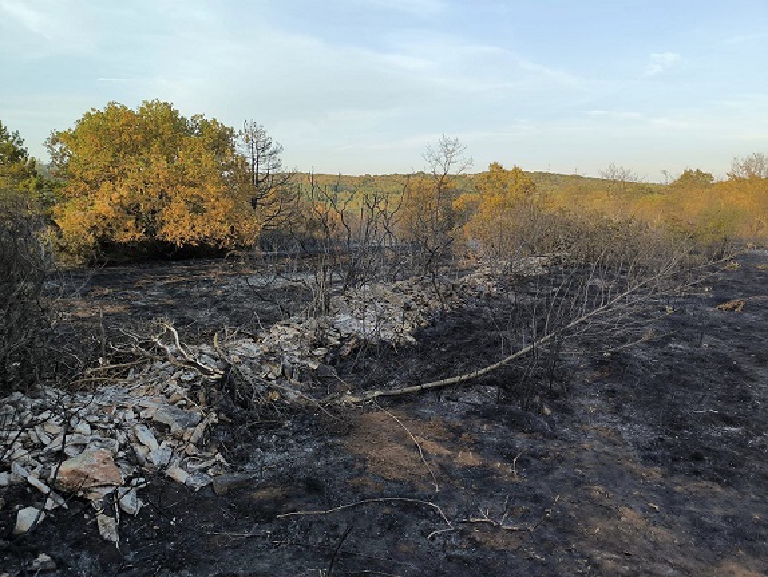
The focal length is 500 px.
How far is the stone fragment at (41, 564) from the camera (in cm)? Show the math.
Opposite edges: (26, 569), (56, 565)
Actual size ~ 17.8 cm
Size in the image = sqrt((56 - 26)**2 + (569 - 565)**2) = 30 px
Distance = focal length * actual size / size in the image = 500 * 17.8 / 30 = 296.7 cm
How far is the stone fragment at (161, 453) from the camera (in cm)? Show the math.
Opposite edges: (152, 464), (171, 448)
Actual size ~ 20.1 cm
Size in the image = sqrt((171 - 152)**2 + (464 - 448)**2) = 25 px
Distance = focal length * actual size / size in the image = 500 * 20.1 / 25 = 402.0 cm
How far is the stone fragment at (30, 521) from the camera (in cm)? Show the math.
Opposite edges: (13, 533), (40, 509)
Actual size ~ 22.8 cm
Size in the image = sqrt((40 - 13)**2 + (533 - 509)**2) = 36 px
Distance = focal length * actual size / size in the image = 500 * 22.8 / 36 = 316.7 cm
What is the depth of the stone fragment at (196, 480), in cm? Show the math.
Opposite edges: (185, 481), (212, 481)
Actual size ~ 21.9 cm
Size in the image = 212 - 185 = 27 px
Distance = focal length * actual size / size in the image = 500 * 21.9 / 27 = 405.6 cm
